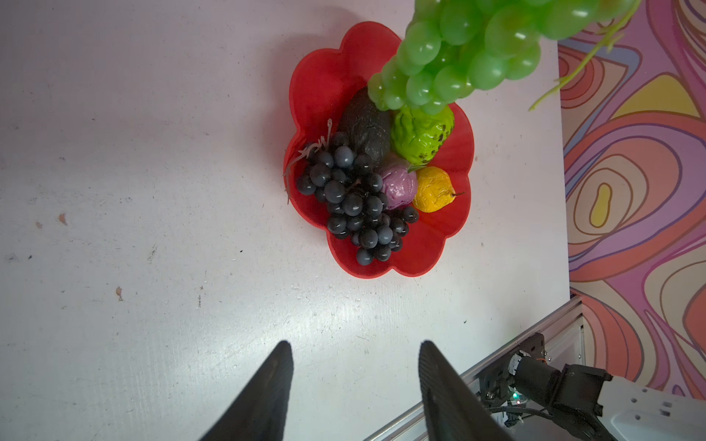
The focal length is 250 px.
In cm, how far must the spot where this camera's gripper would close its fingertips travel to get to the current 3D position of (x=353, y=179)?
15.9

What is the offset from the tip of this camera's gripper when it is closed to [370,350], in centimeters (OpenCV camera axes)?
(2.0, 10.8, 22.0)

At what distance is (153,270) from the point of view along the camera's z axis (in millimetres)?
207

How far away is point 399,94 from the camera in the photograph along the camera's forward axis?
18.2 cm

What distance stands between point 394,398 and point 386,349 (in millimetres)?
68

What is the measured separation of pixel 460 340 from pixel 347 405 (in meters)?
0.206

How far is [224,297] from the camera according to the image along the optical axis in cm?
23.3

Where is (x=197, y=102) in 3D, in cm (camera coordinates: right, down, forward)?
(-14.2, -9.6, 22.1)

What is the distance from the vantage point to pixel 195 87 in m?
0.220

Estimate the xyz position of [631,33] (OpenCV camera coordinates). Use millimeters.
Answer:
(555, -343, 493)

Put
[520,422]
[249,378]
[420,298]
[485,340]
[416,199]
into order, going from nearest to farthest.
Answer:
[249,378]
[416,199]
[420,298]
[485,340]
[520,422]

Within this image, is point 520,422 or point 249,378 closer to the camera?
point 249,378

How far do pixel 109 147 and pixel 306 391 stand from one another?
282mm

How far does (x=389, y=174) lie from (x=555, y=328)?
565 mm

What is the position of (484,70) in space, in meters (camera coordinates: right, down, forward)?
(0.072, -0.075, 0.136)

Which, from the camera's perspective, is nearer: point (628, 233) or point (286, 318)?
point (286, 318)

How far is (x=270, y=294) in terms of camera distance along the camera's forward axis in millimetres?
254

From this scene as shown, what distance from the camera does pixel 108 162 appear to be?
19.3 cm

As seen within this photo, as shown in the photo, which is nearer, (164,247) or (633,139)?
(164,247)

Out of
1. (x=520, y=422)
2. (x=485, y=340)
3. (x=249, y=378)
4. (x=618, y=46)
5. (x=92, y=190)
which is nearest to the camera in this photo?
(x=92, y=190)

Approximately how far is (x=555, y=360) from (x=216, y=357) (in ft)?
2.233

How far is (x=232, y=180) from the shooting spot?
236 millimetres

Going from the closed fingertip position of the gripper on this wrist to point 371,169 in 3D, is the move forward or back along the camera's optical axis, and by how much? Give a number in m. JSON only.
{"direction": "forward", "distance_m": 0.133}

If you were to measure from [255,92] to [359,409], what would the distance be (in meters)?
0.361

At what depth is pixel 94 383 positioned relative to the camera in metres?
0.191

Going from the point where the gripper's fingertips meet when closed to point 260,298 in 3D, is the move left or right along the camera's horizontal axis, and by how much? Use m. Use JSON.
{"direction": "left", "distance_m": 0.094}

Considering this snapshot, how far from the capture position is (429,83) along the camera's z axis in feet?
0.531
